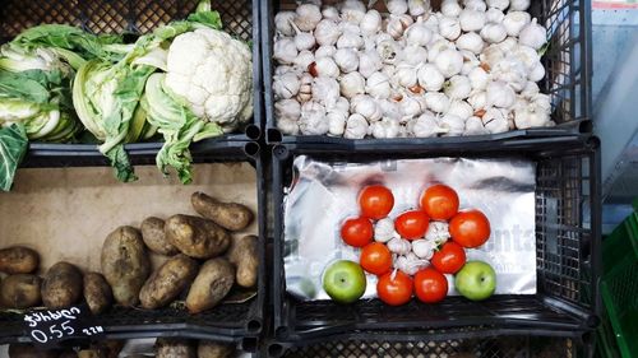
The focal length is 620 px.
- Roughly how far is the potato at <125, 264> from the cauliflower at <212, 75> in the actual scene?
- The cauliflower at <212, 75> lies at a distance from the potato at <125, 264> of about 16.3 inches.
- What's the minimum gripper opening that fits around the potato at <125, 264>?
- The physical width of the potato at <125, 264> comes out to 3.5 inches.
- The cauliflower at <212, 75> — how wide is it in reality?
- In reality, the cauliflower at <212, 75> is 6.9 inches wide.
